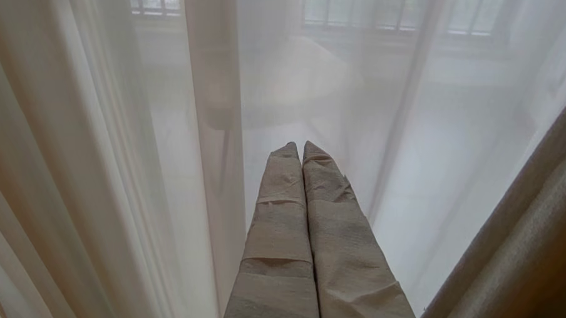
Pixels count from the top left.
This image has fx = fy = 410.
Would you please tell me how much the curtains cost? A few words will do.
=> Sorry, the photo can't show that.
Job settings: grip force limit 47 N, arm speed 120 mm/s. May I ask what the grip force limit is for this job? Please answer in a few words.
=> 47 N
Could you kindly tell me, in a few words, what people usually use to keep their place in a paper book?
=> A bookmark
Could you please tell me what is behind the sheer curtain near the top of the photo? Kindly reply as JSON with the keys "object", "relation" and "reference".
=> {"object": "window with bars", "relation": "behind", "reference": "sheer curtain"}
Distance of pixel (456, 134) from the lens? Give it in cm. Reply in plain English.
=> The camera is 43.9 cm from pixel (456, 134).
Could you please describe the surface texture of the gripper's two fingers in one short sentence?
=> Their covering looks wrinkled and creased, with overlapping layers.
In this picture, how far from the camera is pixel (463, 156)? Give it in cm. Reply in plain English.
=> Somewhere near 45.1 cm.
